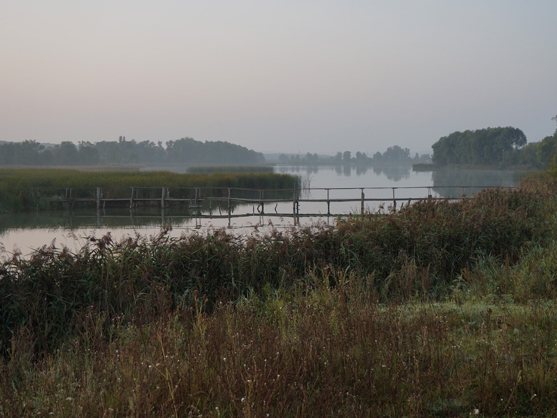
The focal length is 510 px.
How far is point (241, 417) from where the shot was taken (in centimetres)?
274

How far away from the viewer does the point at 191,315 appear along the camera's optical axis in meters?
5.96

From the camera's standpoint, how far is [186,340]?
4180 mm

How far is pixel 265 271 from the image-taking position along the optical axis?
8.39 meters

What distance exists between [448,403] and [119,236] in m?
16.9

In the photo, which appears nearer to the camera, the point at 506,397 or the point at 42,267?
the point at 506,397

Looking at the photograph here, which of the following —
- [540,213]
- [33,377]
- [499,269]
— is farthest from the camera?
[540,213]

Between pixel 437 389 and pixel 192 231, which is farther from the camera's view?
pixel 192 231

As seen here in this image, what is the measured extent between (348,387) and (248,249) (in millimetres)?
5548

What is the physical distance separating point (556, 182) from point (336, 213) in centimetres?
1142

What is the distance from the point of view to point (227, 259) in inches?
325

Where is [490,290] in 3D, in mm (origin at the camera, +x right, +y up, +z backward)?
(2895, -1116, -6881)

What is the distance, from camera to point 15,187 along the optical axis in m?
30.9

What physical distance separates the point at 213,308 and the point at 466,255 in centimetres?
518

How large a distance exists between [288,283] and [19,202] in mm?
25582

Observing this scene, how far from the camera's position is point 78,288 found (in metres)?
7.09

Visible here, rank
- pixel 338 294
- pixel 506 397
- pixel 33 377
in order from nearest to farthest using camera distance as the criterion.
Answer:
pixel 506 397, pixel 33 377, pixel 338 294

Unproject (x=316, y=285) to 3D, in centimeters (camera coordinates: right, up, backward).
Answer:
(54, -107, -717)

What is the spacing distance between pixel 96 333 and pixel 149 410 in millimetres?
1861

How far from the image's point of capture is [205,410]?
9.58 feet

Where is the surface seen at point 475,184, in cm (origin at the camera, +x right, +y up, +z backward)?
(2464, 311, -6310)

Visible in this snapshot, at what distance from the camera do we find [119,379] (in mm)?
3077
